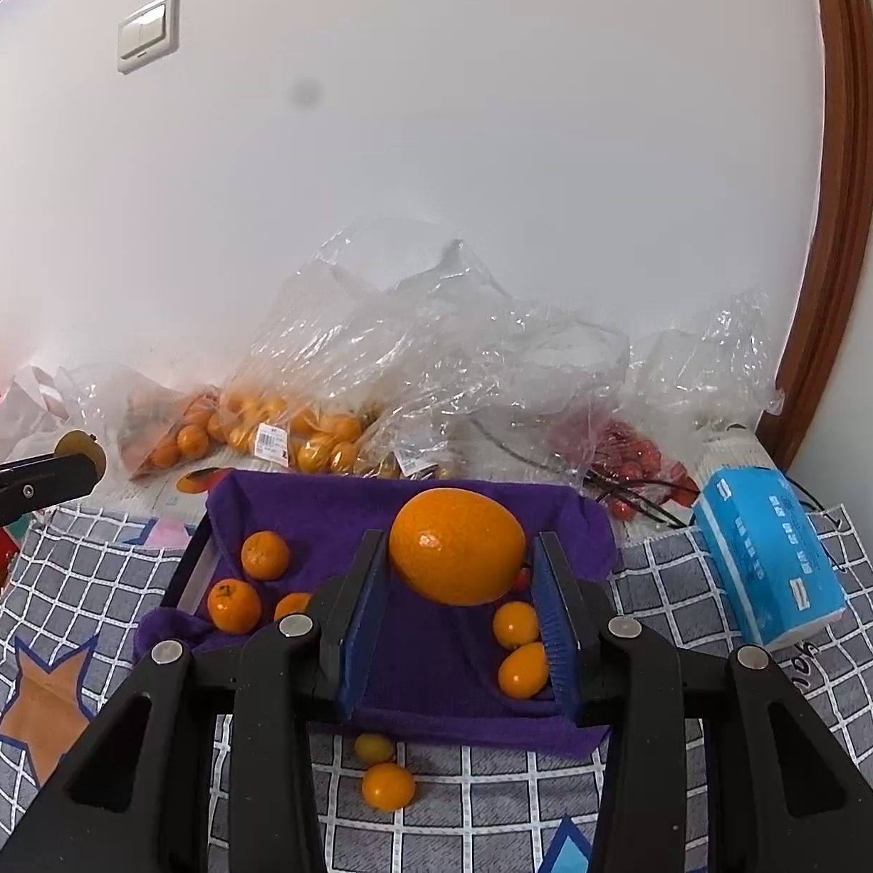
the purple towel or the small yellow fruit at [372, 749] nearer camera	the small yellow fruit
